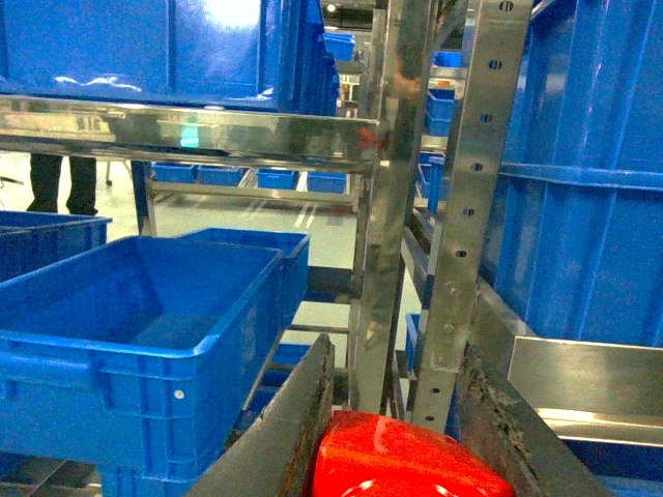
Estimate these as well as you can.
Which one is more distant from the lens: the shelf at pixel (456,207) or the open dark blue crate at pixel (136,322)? open dark blue crate
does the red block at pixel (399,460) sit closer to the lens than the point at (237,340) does yes
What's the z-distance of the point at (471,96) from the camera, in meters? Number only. 0.416
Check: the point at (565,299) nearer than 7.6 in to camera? no
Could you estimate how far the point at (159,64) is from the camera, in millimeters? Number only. 459
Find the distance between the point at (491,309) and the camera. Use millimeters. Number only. 447
